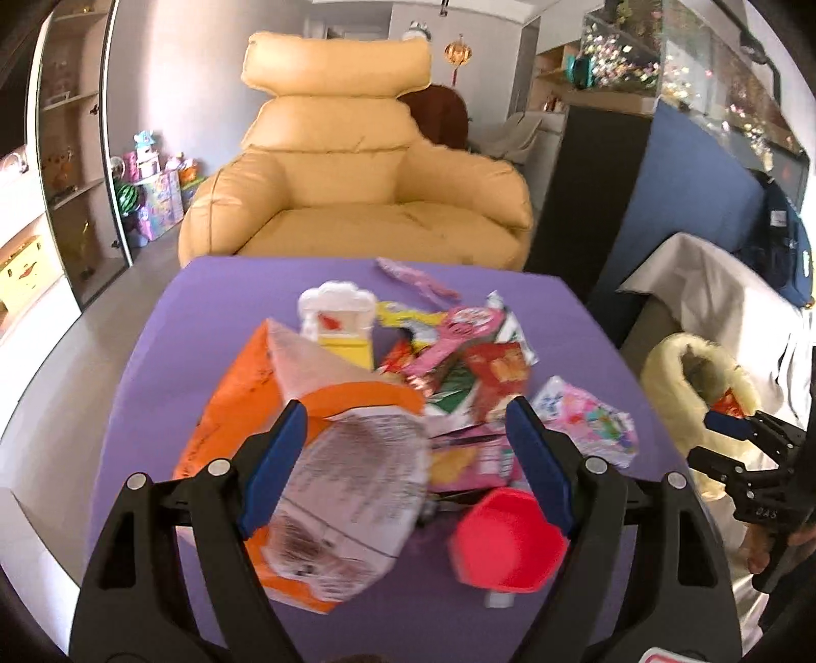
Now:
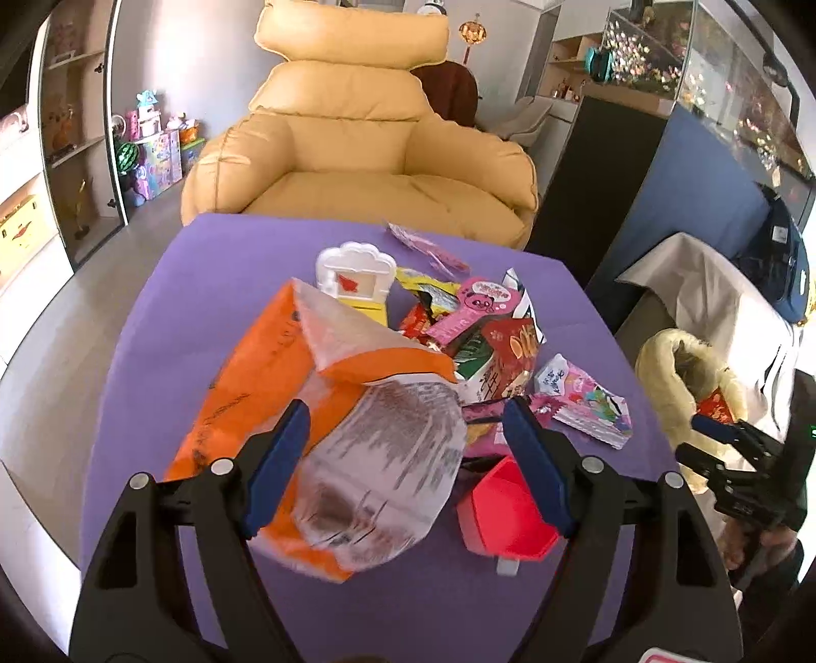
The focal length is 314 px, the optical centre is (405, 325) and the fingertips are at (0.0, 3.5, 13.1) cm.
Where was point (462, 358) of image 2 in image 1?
[447, 391]
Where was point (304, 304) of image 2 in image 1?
[276, 344]
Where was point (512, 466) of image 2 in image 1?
[505, 497]
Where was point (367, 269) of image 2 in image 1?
[345, 307]
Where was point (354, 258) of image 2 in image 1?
[331, 298]
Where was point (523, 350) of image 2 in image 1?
[508, 377]
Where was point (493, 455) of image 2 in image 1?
[483, 486]
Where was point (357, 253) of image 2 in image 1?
[334, 293]
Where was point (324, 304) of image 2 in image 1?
[294, 343]
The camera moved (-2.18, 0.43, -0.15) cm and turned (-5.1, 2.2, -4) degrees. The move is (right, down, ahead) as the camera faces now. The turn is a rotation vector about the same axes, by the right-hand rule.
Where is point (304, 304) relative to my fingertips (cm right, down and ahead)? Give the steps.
In image 1: (276, 344)
Lens distortion: too large to triangulate
Depth by eye ≈ 15.2 cm
Right of the camera = (x - centre x) × depth / focal length = (304 - 405) × 15.2 / 314 = -4.9 cm
Down from the camera = (y - centre y) × depth / focal length = (304 - 325) × 15.2 / 314 = -1.0 cm
Offset = (right, down, depth) - fingertips = (-4.9, -1.0, 15.2) - (0.0, 3.5, 13.1) = (-4.9, -4.5, 2.1) cm
Between the fingers? no
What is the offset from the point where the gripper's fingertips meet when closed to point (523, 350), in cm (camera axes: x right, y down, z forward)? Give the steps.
In image 1: (508, 377)
Lens distortion: small
Without the rotation = (508, 377) rotated by (5.1, -2.2, 4) degrees = (491, 355)
Shift in x = 491 - 523 = -32 px
Pixels from centre = 491 - 405 = 86 px
Depth = (focal length × move right - pixels from centre × move ahead) / shift = (314 × (-2.18) - 86 × (-0.15)) / (-32) = (-684.52 - (-12.9)) / (-32) = -671.62 / (-32) = 21.0 cm
Right of the camera ≈ 8.3 cm
Down from the camera ≈ 1.8 cm
Offset = (right, down, depth) - fingertips = (8.3, 1.8, 21.0) - (0.0, 3.5, 13.1) = (8.3, -1.7, 7.9) cm
Between the fingers? no
